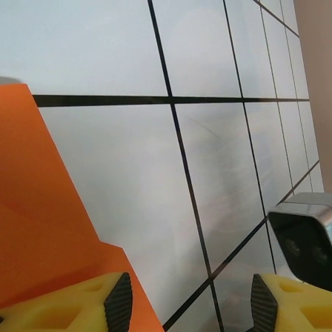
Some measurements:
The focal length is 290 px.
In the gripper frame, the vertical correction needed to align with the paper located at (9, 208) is 3 centimetres up.
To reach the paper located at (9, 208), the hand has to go left.
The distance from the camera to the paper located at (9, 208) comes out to 8 centimetres.
